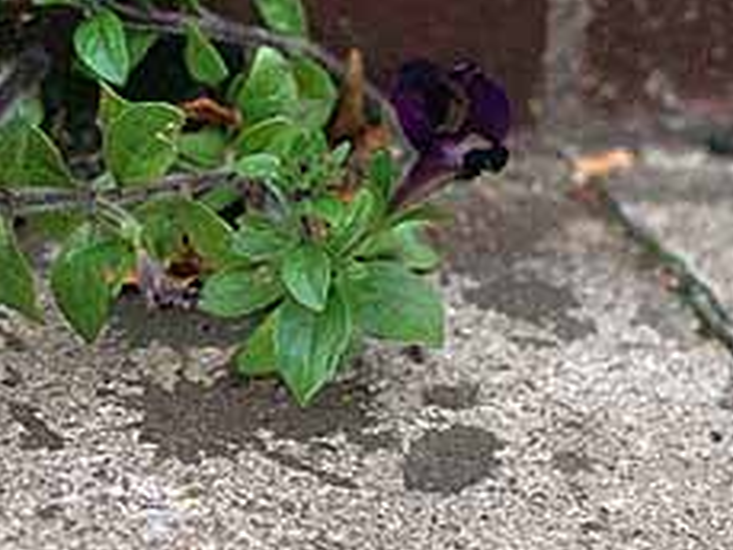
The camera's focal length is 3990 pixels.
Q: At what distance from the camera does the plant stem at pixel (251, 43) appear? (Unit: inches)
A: 32
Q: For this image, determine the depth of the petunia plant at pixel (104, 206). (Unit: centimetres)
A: 75
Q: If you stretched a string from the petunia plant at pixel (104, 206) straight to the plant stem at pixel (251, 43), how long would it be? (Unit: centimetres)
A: 7
